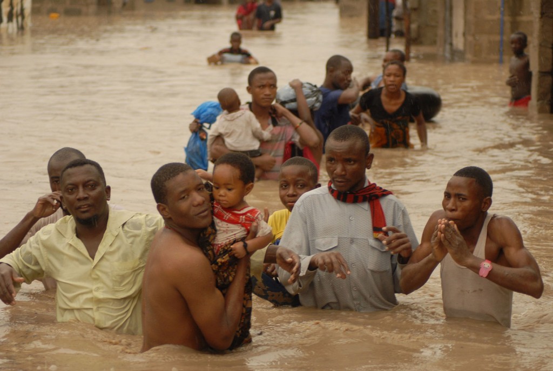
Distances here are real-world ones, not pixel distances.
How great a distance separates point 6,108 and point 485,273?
1073cm

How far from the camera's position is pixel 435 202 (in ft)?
24.8

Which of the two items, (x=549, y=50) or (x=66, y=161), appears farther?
(x=549, y=50)

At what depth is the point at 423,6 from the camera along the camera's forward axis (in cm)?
2362

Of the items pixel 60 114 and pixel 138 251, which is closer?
pixel 138 251

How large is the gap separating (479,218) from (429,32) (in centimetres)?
2122

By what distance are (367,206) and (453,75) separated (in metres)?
13.5

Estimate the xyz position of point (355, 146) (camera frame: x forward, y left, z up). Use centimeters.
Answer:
(449, -43, 21)

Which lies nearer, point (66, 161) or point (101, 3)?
point (66, 161)

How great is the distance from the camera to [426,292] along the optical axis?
5.34m

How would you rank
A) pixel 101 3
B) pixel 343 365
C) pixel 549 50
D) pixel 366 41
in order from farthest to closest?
pixel 101 3
pixel 366 41
pixel 549 50
pixel 343 365

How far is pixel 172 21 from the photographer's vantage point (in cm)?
3516

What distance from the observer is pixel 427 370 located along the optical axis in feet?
11.9

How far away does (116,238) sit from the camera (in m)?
4.25

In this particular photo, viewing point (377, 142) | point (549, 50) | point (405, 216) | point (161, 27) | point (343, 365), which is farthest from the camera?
point (161, 27)

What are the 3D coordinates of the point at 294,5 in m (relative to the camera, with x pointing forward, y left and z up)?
(48.25, -1.02, 10.50)

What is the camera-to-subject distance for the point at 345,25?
33562 millimetres

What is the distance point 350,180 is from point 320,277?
0.58 metres

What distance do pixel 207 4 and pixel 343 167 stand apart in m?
43.6

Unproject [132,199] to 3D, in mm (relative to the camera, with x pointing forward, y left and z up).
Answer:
(7734, 1343, -126)

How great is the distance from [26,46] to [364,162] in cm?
2149

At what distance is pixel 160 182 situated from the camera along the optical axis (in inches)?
147

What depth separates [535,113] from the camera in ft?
40.4
